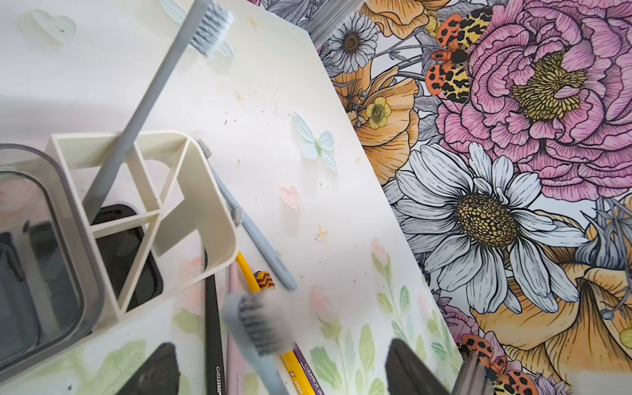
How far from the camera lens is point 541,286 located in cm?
57.8

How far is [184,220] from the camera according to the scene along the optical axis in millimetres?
198

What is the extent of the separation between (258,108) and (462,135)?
1.312 feet

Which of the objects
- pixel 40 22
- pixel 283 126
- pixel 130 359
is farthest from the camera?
pixel 283 126

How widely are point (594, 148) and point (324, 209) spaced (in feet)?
1.40

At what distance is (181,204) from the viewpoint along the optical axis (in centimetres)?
19.7

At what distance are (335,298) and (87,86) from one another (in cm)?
34.4

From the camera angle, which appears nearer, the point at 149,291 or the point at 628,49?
the point at 149,291

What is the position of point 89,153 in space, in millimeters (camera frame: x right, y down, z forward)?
(-109, -20, 136)

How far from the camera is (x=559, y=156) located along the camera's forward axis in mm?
541

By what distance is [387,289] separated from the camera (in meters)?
0.50

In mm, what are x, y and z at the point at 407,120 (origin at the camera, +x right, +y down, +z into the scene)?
(189, -153, 668)

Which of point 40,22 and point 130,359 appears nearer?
point 130,359

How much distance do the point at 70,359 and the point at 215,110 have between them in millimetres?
276

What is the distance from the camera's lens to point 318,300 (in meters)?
0.37

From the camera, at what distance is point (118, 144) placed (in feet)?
0.46

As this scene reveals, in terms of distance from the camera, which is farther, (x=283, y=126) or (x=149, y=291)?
(x=283, y=126)

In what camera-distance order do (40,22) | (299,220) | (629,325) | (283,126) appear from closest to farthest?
1. (40,22)
2. (299,220)
3. (283,126)
4. (629,325)

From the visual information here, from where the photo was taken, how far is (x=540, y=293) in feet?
1.91

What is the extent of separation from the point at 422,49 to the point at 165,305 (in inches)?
24.78

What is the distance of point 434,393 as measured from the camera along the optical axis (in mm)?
80

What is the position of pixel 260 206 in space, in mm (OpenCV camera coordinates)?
(-68, 10, 364)

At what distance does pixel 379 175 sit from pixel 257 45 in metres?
0.37
